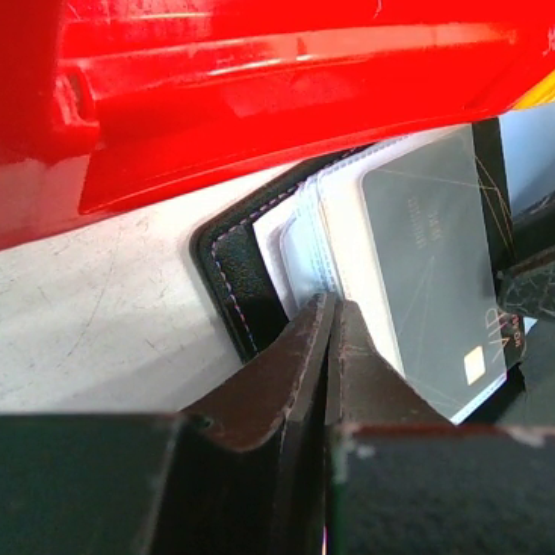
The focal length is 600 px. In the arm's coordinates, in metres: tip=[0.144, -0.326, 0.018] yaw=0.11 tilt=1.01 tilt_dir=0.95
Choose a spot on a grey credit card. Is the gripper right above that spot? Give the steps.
Grey credit card: at (424, 206)
Going straight down, the gripper lands at: (318, 306)
Error right in the image ≈ 0.031 m
Error up in the image ≈ 0.024 m
Image right, in the arm's axes = (cos(yaw), sin(yaw)) = (cos(0.11), sin(0.11)) = (0.994, 0.110)
Image up, in the arm's axes = (-sin(yaw), cos(yaw)) = (-0.110, 0.994)
Move = error right × image right + error up × image up = 0.031 × (0.994, 0.110) + 0.024 × (-0.110, 0.994) = (0.028, 0.027) m
Target = tip + move = (0.144, -0.326) + (0.028, 0.027) = (0.172, -0.299) m
Distance to move = √(0.028² + 0.027²) = 0.039 m
Lined up (within 0.02 m)? 0.039 ≥ 0.02, so no
